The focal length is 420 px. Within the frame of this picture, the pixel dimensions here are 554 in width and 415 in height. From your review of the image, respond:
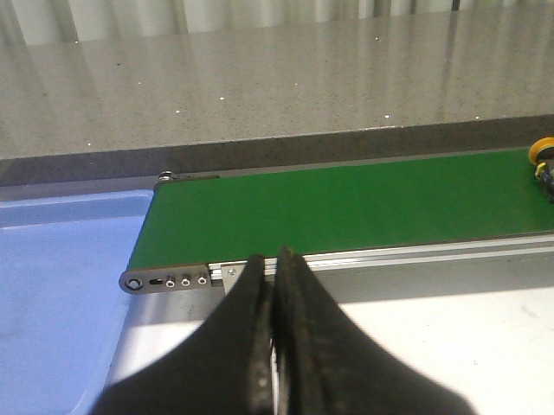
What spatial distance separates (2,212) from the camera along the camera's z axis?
565 mm

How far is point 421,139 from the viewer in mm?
549

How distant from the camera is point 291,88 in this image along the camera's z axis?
690mm

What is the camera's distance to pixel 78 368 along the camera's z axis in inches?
15.04

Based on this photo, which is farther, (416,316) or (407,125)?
(407,125)

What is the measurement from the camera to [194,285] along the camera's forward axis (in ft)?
1.28

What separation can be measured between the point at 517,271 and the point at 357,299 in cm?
17.2

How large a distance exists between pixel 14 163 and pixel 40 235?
98mm

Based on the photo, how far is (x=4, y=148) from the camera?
1.879 feet

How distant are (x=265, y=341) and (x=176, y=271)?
0.31 metres

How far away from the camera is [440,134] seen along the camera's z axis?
547mm

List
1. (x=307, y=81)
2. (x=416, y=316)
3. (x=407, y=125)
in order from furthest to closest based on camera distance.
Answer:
(x=307, y=81) > (x=407, y=125) > (x=416, y=316)

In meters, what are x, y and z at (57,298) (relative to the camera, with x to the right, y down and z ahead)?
(-0.235, 0.118, 0.457)

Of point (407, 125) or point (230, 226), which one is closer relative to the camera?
point (230, 226)

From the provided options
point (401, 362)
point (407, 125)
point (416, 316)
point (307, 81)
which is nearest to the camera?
point (401, 362)

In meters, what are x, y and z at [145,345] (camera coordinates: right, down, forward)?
(-0.123, 0.147, 0.400)

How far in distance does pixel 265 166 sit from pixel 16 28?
911mm

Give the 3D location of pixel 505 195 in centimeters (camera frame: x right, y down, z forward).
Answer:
(23.2, 0.8, 43.6)

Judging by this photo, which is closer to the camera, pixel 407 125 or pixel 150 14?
pixel 407 125

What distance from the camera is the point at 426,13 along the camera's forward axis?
1.08 metres

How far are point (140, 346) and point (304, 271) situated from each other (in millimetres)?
347

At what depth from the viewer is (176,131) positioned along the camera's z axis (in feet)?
1.90

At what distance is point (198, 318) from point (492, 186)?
0.33m
